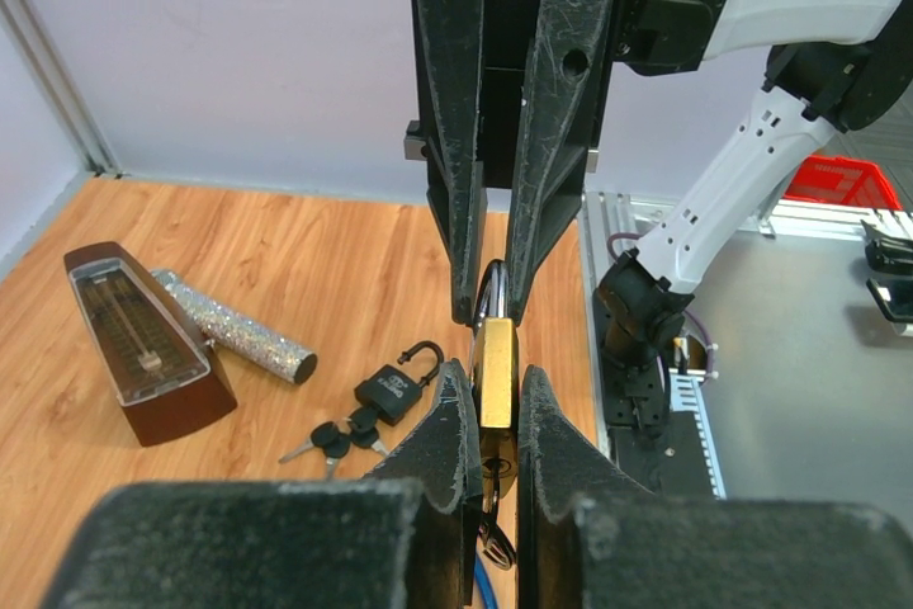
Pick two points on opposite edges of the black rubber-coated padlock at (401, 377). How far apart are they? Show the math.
Actual size ≈ 4.8 cm
Opposite edges: (390, 366), (421, 396)
Apparent size = sqrt((421 - 390)^2 + (396 - 366)^2) = 43 px
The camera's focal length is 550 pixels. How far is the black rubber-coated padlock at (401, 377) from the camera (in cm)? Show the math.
Distance = focal length * actual size / apparent size = 550 * 4.8 / 43 = 61.4 cm
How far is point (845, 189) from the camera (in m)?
2.224
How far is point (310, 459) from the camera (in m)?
0.544
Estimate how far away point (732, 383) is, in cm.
65.4
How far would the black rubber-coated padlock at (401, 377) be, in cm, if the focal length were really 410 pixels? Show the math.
Distance = focal length * actual size / apparent size = 410 * 4.8 / 43 = 45.8 cm
